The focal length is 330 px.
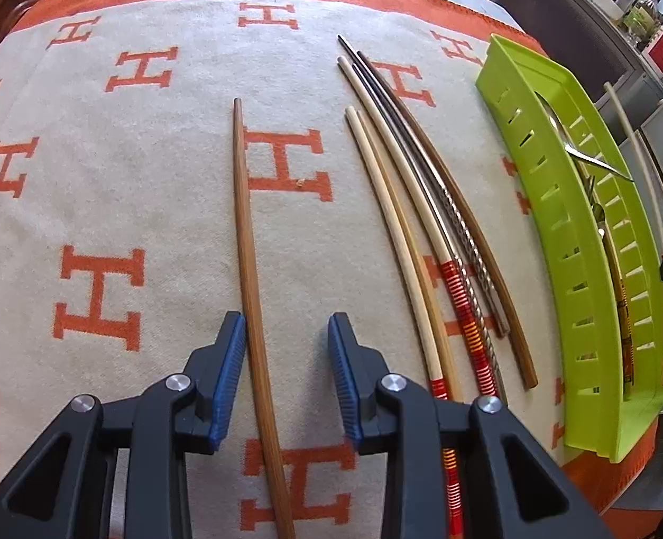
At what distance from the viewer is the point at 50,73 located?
136 millimetres

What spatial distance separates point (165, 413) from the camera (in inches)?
2.53

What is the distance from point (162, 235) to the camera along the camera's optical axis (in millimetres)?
130

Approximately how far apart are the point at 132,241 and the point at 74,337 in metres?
0.053

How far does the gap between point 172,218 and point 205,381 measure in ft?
0.278

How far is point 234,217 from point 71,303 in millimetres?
88

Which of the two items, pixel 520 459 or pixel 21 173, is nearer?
pixel 520 459

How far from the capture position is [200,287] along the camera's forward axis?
128 millimetres

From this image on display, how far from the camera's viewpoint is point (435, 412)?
71 mm

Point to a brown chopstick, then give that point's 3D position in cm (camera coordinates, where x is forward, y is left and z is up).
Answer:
[247,229], at (13.9, 3.7, 1.7)

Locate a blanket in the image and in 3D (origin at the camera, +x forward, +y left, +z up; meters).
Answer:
(138, 155), at (0.137, 0.098, 0.057)

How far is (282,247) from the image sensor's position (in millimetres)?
142

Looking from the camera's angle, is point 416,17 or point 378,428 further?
point 416,17

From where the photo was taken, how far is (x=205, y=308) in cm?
12.6

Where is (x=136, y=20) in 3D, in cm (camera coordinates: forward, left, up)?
(16.6, 15.0, 19.6)

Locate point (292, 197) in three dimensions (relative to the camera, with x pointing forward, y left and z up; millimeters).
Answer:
(150, 18, 34)

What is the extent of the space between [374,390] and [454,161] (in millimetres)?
154

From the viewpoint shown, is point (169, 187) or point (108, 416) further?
point (169, 187)

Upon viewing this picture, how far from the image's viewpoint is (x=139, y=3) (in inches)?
6.84
